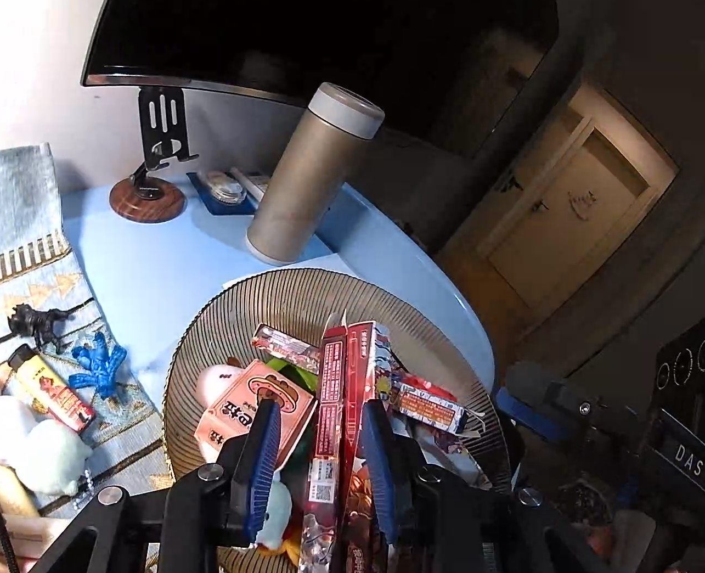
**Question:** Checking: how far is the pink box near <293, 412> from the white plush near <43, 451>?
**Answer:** Approximately 146 mm

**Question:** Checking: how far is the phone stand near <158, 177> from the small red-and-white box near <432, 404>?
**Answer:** Approximately 406 mm

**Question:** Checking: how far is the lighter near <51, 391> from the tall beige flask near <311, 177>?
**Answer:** Approximately 285 mm

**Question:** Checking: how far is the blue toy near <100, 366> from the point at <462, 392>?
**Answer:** Approximately 302 mm

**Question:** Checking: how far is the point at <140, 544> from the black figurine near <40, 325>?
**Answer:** Approximately 208 mm

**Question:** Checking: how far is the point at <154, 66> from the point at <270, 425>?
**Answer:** Approximately 254 mm

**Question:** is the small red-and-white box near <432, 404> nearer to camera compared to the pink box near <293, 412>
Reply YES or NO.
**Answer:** NO

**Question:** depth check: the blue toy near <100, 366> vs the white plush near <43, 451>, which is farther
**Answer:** The blue toy

